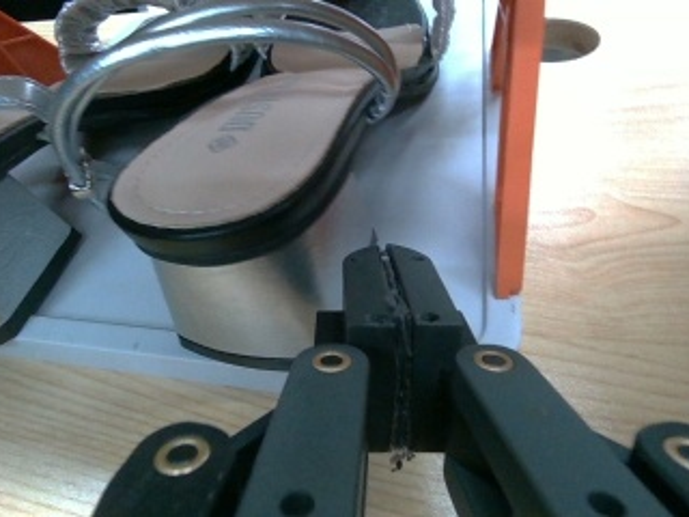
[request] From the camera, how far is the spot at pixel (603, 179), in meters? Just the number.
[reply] 0.171
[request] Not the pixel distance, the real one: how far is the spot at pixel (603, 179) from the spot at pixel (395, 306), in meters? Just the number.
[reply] 0.130
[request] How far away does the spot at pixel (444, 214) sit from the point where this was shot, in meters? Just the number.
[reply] 0.159
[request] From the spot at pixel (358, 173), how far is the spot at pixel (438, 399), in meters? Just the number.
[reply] 0.119
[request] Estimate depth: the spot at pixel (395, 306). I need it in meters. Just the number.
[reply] 0.080
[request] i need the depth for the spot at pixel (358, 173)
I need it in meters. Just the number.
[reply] 0.181
